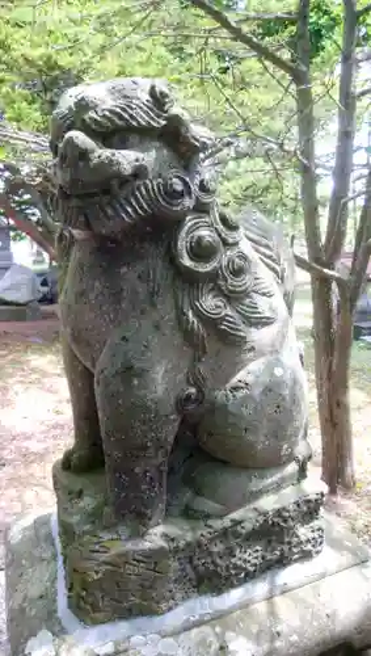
I'd like to know which is nearer the camera: the tree trunk at column 333, row 382 or the stone pedestal at column 175, row 547.
the stone pedestal
In this image, which is closer: the spot at pixel column 328, row 30 or the komainu statue?
the komainu statue
the spot at pixel column 79, row 480 further than 70 centimetres from cam
yep
Guess how far the spot at pixel column 85, row 268 is from the lens. Don't use digits.
one hundred forty-nine centimetres
Distance of the spot at pixel column 274, row 390 from the lens? Don't use digits.
one hundred fifty-five centimetres
distance the spot at pixel column 85, row 268 and the stone pedestal at column 175, row 547
Don't use digits.
forty-seven centimetres
